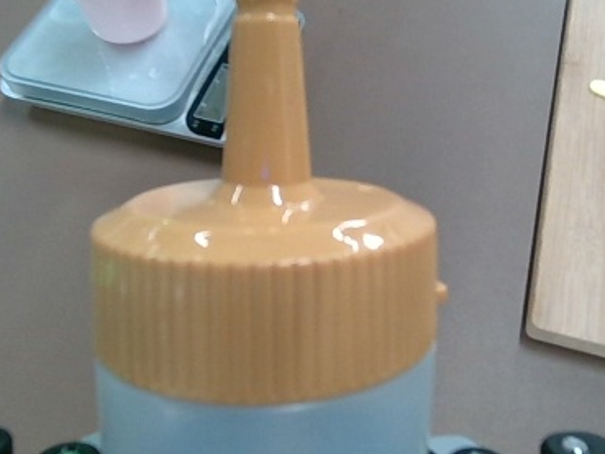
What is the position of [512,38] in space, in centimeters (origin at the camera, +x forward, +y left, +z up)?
(49.5, -17.1, 15.3)

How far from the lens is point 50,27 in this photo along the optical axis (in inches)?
18.93

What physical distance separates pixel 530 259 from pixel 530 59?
179mm

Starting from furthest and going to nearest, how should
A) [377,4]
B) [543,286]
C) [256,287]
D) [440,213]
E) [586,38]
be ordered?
[377,4], [586,38], [440,213], [543,286], [256,287]

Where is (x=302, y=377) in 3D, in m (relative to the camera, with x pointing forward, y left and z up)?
(0.083, 0.000, -0.019)

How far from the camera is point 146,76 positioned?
449mm

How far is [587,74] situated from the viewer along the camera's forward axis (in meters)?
0.447

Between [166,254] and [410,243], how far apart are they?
0.035 meters

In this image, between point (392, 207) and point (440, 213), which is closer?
point (392, 207)

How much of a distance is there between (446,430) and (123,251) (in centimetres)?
29.9

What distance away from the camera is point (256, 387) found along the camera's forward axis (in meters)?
0.083

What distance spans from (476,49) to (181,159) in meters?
0.246

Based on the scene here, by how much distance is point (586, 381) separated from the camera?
35.3 cm

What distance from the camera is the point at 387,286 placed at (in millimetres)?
84

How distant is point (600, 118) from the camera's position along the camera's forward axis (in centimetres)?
42.5

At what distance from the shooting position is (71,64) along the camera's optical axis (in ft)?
1.507

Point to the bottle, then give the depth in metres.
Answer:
(268, 431), 0.085 metres

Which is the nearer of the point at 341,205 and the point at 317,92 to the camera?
the point at 341,205
